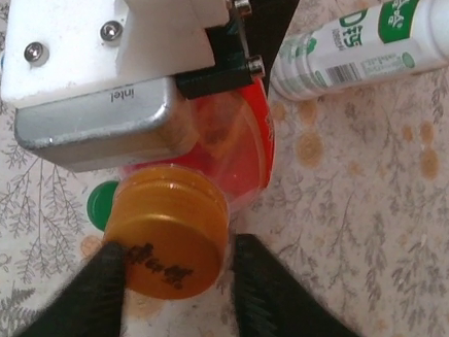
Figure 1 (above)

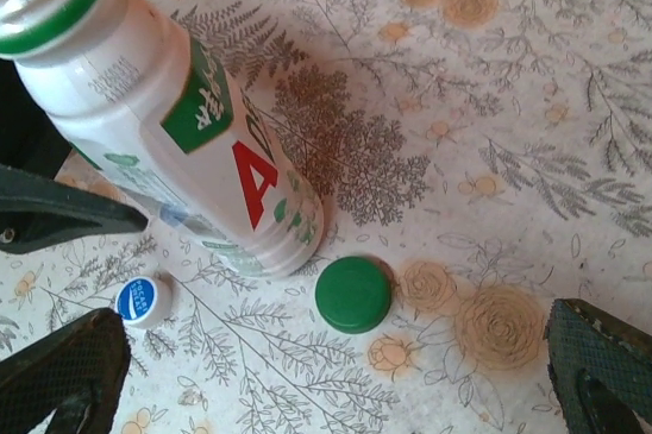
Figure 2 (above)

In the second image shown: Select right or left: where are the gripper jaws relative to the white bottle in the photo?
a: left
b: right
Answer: b
